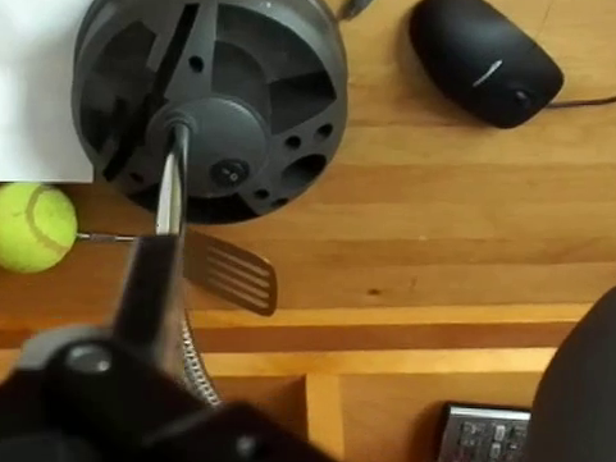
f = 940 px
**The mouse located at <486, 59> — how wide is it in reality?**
Roughly 5.9 centimeters

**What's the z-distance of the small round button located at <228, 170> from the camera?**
Roughly 53.2 centimeters

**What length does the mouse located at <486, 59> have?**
Roughly 10.3 centimeters

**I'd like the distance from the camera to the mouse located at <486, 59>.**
Roughly 56.5 centimeters

